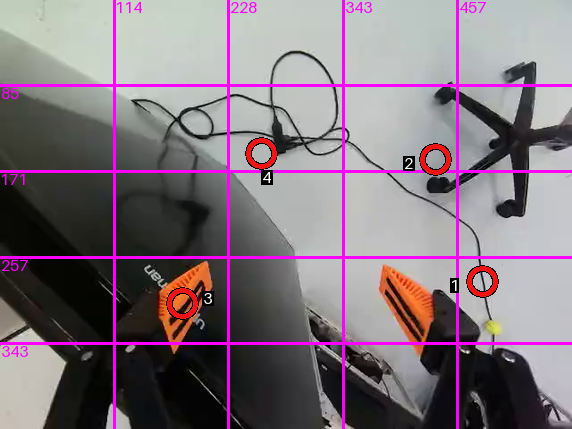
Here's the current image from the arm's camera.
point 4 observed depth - 884 millimetres
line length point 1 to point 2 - 664 millimetres
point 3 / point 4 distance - 828 millimetres
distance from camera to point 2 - 935 millimetres
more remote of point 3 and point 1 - Point 1
